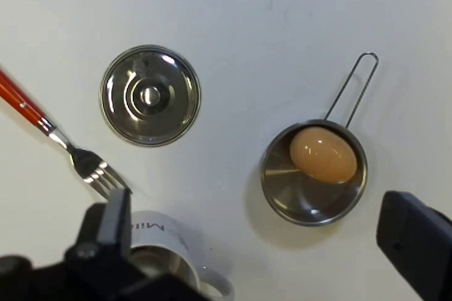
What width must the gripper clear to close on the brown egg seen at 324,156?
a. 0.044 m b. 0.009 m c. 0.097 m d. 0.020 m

a.

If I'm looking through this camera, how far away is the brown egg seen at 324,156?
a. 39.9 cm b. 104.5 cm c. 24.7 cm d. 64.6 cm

a.

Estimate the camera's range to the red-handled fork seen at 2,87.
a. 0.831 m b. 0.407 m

b.

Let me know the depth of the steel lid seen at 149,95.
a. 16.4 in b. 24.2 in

a.

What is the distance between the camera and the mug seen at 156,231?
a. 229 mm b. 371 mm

b.

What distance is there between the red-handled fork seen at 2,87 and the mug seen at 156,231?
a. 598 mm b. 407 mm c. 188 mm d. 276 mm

c.

